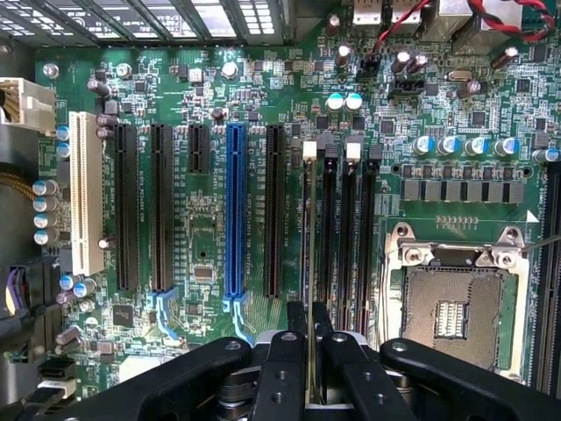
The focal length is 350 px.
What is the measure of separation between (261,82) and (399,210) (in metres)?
0.099

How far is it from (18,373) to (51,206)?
0.316ft

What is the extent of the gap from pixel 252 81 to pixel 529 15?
0.453ft

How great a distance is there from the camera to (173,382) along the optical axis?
0.270 feet

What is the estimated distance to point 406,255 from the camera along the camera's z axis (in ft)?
0.583

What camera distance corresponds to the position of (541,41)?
0.560 feet

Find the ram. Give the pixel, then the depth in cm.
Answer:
(309, 246), 18.1 cm

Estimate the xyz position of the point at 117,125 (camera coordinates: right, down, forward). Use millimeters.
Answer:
(-86, -47, 181)

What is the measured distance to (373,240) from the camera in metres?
0.184

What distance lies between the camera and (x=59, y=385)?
0.197 metres

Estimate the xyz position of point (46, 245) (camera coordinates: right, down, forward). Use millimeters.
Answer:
(-134, 18, 196)

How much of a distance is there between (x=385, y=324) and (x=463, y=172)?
0.289ft

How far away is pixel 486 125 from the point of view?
0.575 feet

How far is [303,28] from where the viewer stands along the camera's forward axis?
0.591 feet

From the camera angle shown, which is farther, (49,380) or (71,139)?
(49,380)

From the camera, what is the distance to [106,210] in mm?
192
